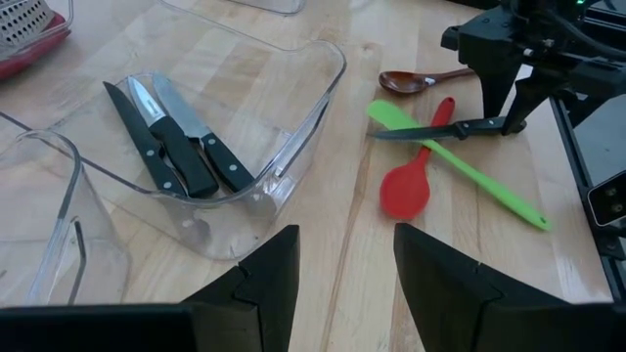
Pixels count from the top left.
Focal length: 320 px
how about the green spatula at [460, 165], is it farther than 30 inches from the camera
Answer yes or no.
no
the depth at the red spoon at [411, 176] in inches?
11.1 inches
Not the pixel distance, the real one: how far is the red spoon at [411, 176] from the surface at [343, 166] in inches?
2.4 inches
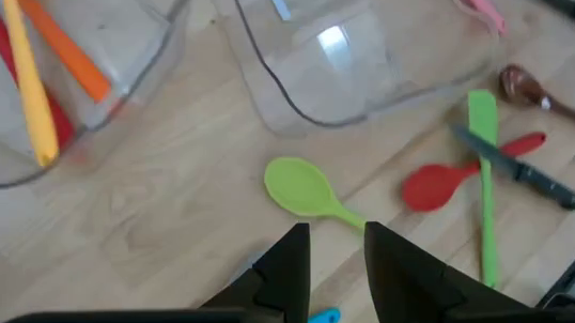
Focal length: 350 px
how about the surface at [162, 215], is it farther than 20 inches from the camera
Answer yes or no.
no
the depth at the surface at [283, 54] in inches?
12.1 inches
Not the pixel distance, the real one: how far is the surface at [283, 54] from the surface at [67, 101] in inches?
6.8 inches
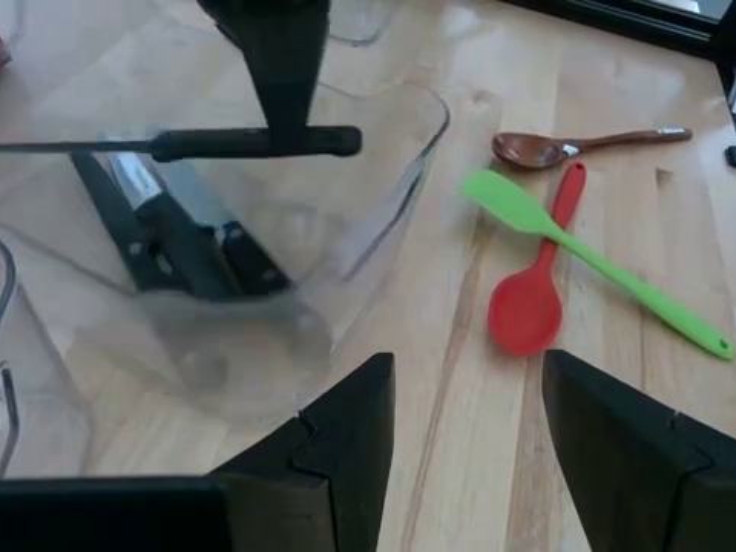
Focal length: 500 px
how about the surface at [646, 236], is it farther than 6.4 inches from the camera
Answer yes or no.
yes
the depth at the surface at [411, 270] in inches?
11.9 inches
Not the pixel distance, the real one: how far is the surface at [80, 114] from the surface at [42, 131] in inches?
1.1 inches
